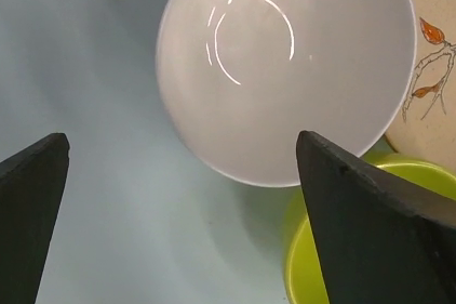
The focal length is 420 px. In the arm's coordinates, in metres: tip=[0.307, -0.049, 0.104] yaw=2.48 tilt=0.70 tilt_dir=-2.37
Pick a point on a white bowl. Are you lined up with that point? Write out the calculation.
White bowl: pixel (286, 32)
Where the gripper would land if lowered straight down: (171, 116)
Error right in the picture ~ 0.071 m
Error up in the picture ~ 0.034 m
Picture right, in the arm's axes = (cos(yaw), sin(yaw)) = (cos(2.48), sin(2.48)) = (-0.789, 0.614)
Picture up, in the arm's axes = (-sin(yaw), cos(yaw)) = (-0.614, -0.789)
Move = error right * picture right + error up * picture up = 0.071 * (-0.789, 0.614) + 0.034 * (-0.614, -0.789) = (-0.077, 0.017) m
Target = tip + move = (0.307, -0.049) + (-0.077, 0.017) = (0.230, -0.032) m
Length of the move = sqrt((-0.077)**2 + 0.017**2) = 0.079 m
Lined up (within 0.02 m)? 0.079 >= 0.02, so no
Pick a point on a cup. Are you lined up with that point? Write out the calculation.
Cup: pixel (306, 292)
Where the gripper would land if lowered straight down: (171, 116)
Error right in the picture ~ 0.075 m
Error up in the picture ~ -0.105 m
Picture right, in the arm's axes = (cos(yaw), sin(yaw)) = (cos(2.48), sin(2.48)) = (-0.789, 0.614)
Picture up, in the arm's axes = (-sin(yaw), cos(yaw)) = (-0.614, -0.789)
Move = error right * picture right + error up * picture up = 0.075 * (-0.789, 0.614) + (-0.105) * (-0.614, -0.789) = (0.005, 0.129) m
Target = tip + move = (0.307, -0.049) + (0.005, 0.129) = (0.312, 0.080) m
Length of the move = sqrt(0.005**2 + 0.129**2) = 0.129 m
Lined up (within 0.02 m)? 0.129 >= 0.02, so no
